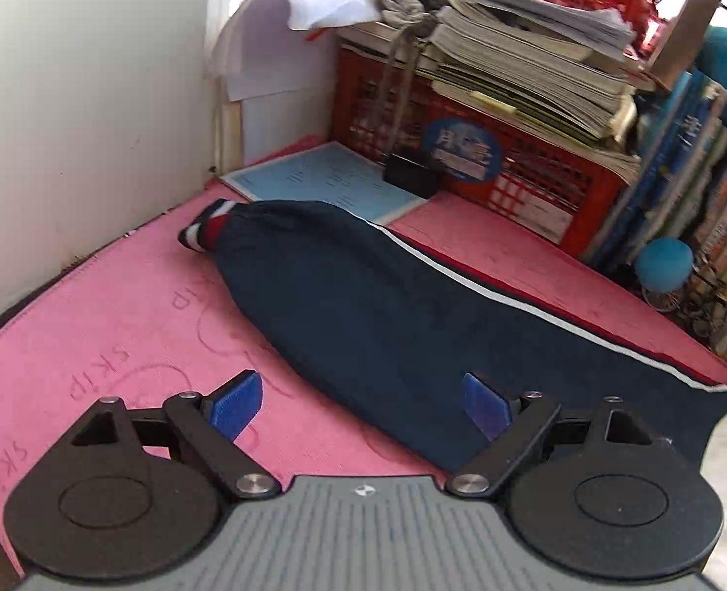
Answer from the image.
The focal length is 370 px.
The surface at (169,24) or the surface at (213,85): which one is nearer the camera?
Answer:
The surface at (169,24)
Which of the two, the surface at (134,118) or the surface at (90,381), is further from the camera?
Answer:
The surface at (134,118)
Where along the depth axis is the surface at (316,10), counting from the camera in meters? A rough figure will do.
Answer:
Approximately 0.25 metres
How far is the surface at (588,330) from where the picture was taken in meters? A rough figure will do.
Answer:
Approximately 0.32 metres
